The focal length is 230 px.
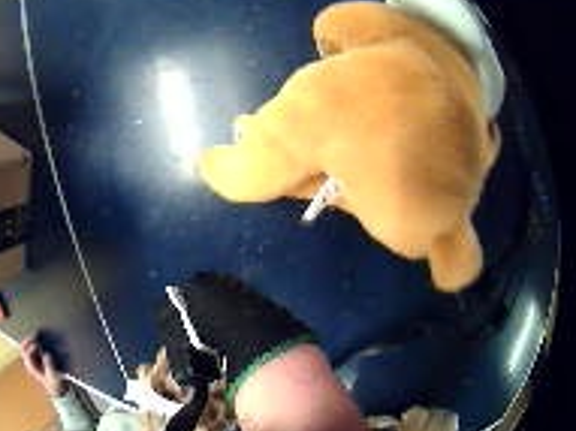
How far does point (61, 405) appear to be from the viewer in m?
0.237

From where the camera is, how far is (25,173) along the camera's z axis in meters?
0.152

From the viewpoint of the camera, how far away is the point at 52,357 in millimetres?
237

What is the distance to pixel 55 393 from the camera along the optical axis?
232 millimetres

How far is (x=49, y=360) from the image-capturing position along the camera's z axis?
0.751 ft
